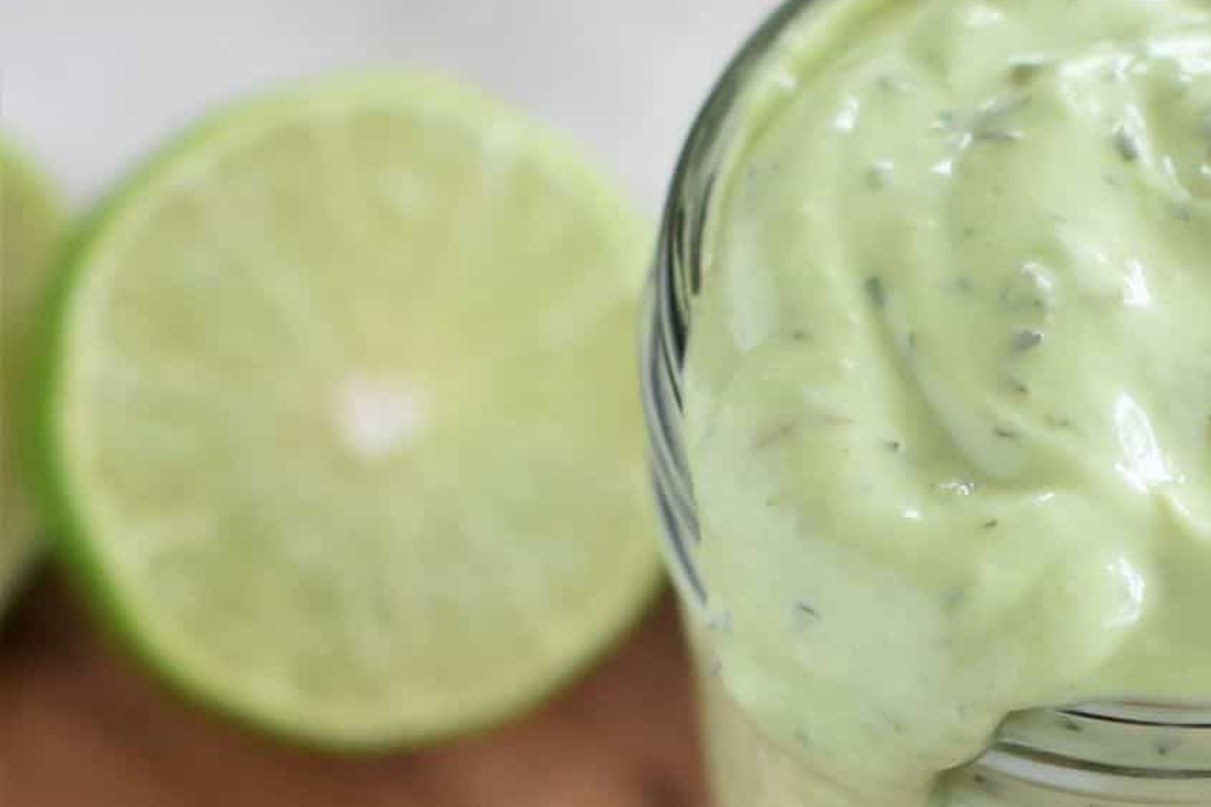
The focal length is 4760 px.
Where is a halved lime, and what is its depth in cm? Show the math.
Position in the image: (357, 412)
Edges: (351, 73), (363, 744)
Size in the image = sqrt((363 - 351)^2 + (744 - 73)^2) = 671 px
Physical size ≈ 5.8 cm
Distance from the camera = focal length * physical size / size in the image = 4760 * 5.8 / 671 = 41.1 cm
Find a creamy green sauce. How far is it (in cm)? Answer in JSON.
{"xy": [1145, 383], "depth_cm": 30.3}
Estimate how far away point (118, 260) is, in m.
0.406
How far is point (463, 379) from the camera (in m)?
0.414
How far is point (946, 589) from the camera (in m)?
0.299
